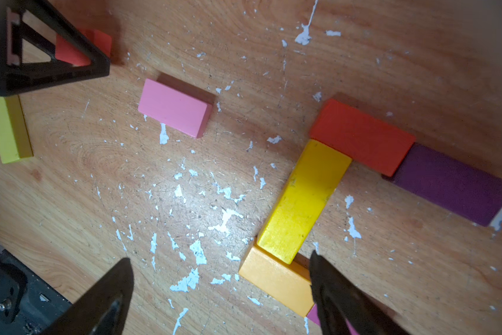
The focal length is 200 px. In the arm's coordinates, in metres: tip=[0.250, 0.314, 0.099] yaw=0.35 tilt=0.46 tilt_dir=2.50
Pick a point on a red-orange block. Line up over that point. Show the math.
Red-orange block: pixel (361, 135)
Going straight down, the gripper lands at: (247, 207)
Error right in the image ≈ 0.080 m
Error up in the image ≈ 0.060 m
Image right, in the arm's axes = (cos(yaw), sin(yaw)) = (cos(0.35), sin(0.35)) = (0.939, 0.343)
Image up, in the arm's axes = (-sin(yaw), cos(yaw)) = (-0.343, 0.939)
Move = error right × image right + error up × image up = 0.080 × (0.939, 0.343) + 0.060 × (-0.343, 0.939) = (0.055, 0.084) m
Target = tip + move = (0.250, 0.314) + (0.055, 0.084) = (0.305, 0.398) m
Length of the move = √(0.055² + 0.084²) = 0.100 m
Lined up to begin with (within 0.02 m)? 0.100 ≥ 0.02, so no
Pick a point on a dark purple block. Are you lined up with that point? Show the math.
Dark purple block: pixel (449, 184)
Going straight down, the gripper lands at: (247, 207)
Error right in the image ≈ 0.132 m
Error up in the image ≈ 0.031 m
Image right, in the arm's axes = (cos(yaw), sin(yaw)) = (cos(0.35), sin(0.35)) = (0.939, 0.343)
Image up, in the arm's axes = (-sin(yaw), cos(yaw)) = (-0.343, 0.939)
Move = error right × image right + error up × image up = 0.132 × (0.939, 0.343) + 0.031 × (-0.343, 0.939) = (0.113, 0.074) m
Target = tip + move = (0.250, 0.314) + (0.113, 0.074) = (0.363, 0.388) m
Length of the move = √(0.113² + 0.074²) = 0.135 m
Lined up (within 0.02 m)? 0.135 ≥ 0.02, so no
